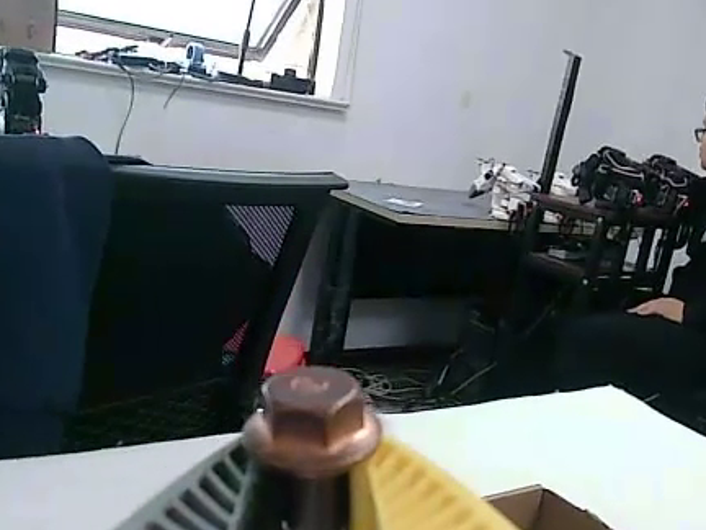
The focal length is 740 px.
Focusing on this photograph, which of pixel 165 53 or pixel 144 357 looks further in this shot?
pixel 165 53

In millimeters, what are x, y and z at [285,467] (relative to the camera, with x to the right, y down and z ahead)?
(-10, 31, 112)

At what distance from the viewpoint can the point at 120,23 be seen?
2.394m

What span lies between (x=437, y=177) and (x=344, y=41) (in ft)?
2.142

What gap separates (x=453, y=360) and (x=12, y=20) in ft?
5.935

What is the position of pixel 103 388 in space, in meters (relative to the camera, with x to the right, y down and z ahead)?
(-0.264, 0.131, 0.777)

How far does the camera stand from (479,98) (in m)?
2.974

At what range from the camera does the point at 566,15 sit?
3.058 m

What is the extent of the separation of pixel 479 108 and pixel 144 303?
7.989 ft

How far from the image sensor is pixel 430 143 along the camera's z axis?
291.9 centimetres

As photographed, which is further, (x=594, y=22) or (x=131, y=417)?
(x=594, y=22)

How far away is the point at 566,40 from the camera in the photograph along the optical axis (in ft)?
10.114

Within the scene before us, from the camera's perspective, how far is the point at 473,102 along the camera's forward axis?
2963mm

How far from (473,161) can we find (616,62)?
776 millimetres

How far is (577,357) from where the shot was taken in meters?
1.936

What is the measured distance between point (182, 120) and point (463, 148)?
1.134 meters

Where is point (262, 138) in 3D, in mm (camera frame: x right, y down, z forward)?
(-320, -446, 2612)

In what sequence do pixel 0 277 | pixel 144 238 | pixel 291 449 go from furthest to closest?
pixel 144 238 > pixel 0 277 > pixel 291 449

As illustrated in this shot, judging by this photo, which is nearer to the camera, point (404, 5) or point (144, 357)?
point (144, 357)

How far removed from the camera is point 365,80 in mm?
2732

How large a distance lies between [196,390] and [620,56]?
2.810 metres

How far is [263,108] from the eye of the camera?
2.593m

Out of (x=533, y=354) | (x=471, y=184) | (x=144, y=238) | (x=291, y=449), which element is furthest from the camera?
(x=471, y=184)
